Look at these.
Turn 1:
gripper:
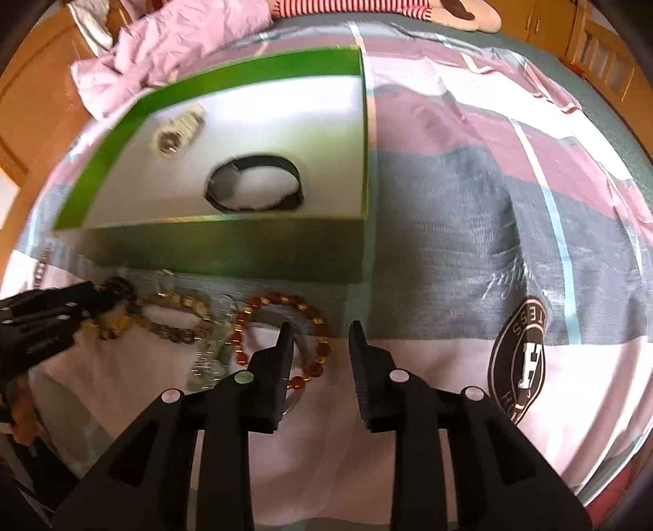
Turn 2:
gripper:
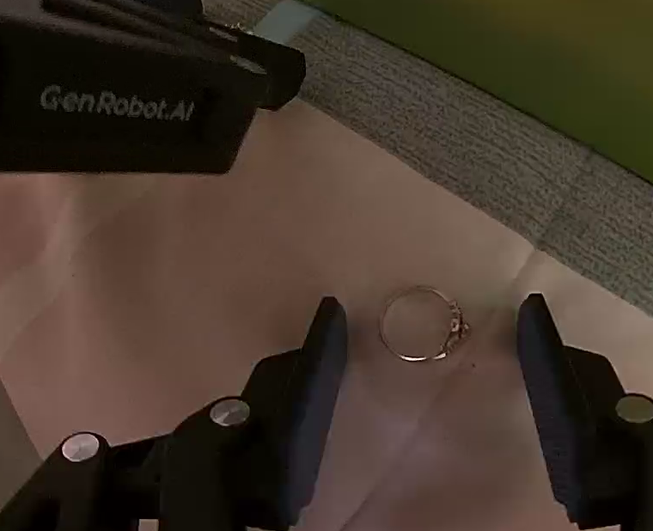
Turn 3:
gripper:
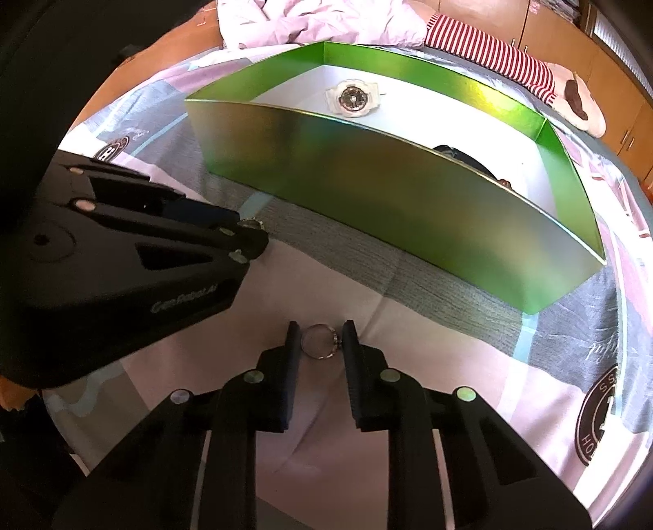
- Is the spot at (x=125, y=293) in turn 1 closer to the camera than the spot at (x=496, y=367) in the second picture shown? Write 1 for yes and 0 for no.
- 0
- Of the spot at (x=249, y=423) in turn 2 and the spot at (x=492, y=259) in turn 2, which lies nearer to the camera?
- the spot at (x=249, y=423) in turn 2
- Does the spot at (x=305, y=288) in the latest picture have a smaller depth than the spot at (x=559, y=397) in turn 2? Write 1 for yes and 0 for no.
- 0
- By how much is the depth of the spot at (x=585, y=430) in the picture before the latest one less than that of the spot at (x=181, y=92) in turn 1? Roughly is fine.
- 14 cm
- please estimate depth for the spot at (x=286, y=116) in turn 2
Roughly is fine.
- 15 cm
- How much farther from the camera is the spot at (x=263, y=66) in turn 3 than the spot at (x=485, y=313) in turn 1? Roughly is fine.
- 3 cm
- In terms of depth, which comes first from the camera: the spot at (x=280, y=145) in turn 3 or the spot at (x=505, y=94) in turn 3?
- the spot at (x=280, y=145) in turn 3
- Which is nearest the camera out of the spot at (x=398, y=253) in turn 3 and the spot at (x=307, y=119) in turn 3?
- the spot at (x=307, y=119) in turn 3
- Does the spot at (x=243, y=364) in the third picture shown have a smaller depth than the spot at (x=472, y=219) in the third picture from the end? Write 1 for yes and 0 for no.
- 1
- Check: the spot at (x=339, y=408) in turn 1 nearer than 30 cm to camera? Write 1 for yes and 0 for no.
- 1
